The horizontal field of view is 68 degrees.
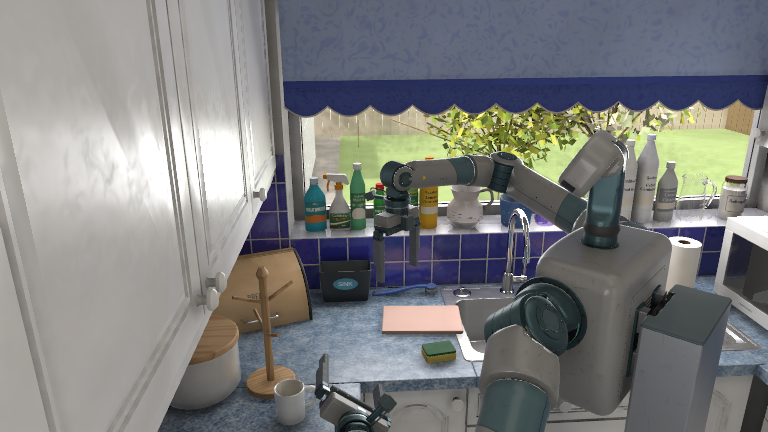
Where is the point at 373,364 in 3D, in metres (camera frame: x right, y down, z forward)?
(-0.032, 0.449, 1.714)

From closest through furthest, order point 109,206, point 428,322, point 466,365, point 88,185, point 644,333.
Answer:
point 88,185 < point 109,206 < point 644,333 < point 466,365 < point 428,322

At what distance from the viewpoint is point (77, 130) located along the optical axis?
0.55m

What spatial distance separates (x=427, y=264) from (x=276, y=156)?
0.70 m

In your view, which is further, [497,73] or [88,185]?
[497,73]

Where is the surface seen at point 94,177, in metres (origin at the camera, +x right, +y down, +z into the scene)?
(-0.296, -0.039, 0.578)

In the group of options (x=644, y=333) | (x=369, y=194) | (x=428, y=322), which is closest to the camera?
(x=644, y=333)

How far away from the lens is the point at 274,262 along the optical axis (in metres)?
1.99

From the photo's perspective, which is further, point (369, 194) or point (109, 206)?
point (369, 194)

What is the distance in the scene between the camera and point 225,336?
1552mm

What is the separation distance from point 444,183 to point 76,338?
3.564 ft

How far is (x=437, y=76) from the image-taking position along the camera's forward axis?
6.506 feet

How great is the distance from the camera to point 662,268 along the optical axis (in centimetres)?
107.9

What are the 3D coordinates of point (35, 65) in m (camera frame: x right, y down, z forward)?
(-0.292, -0.126, 0.474)

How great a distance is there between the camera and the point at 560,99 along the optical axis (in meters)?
2.04

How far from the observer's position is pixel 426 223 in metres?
2.20

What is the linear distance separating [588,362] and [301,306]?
1161 millimetres

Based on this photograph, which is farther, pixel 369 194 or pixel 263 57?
pixel 263 57

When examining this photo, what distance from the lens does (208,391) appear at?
59.13 inches

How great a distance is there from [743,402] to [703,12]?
1307 mm

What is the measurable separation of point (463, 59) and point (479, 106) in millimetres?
175

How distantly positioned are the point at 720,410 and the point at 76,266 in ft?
6.31

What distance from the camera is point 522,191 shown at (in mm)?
1487
